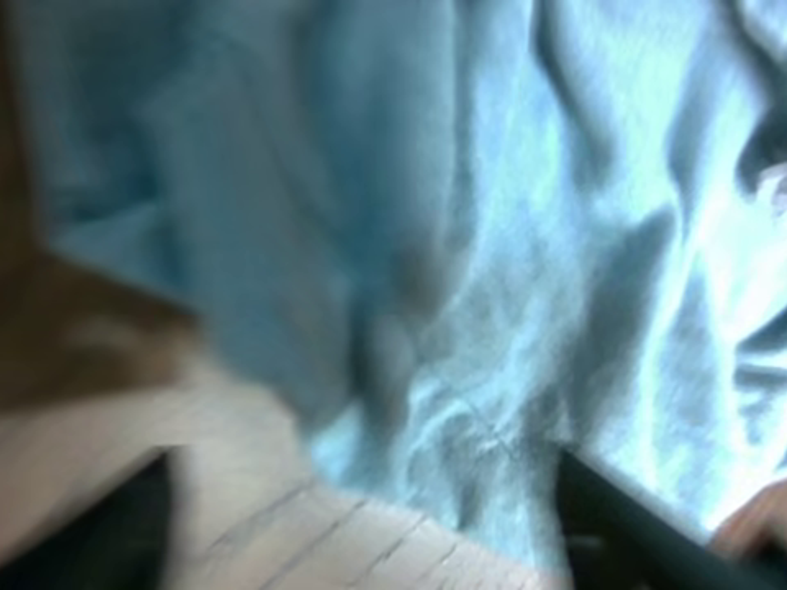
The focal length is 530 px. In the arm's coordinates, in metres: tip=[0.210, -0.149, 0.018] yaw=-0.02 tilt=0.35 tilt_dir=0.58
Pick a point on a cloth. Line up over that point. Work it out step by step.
Cloth: pixel (435, 187)
Going straight down, the gripper lands at: (320, 412)
Offset right in the image ≈ 0.026 m
Offset up in the image ≈ 0.052 m
Image right, in the arm's axes = (cos(yaw), sin(yaw)) = (cos(-0.02), sin(-0.02)) = (1.000, -0.020)
Image up, in the arm's axes = (-sin(yaw), cos(yaw)) = (0.020, 1.000)
Move = offset right * image right + offset up * image up = 0.026 * (1.000, -0.020) + 0.052 * (0.020, 1.000) = (0.027, 0.051) m
Goal = tip + move = (0.210, -0.149) + (0.027, 0.051) = (0.237, -0.098) m
Length of the move = sqrt(0.027^2 + 0.051^2) = 0.058 m
Lined up to begin with (within 0.02 m)? 0.058 >= 0.02, so no
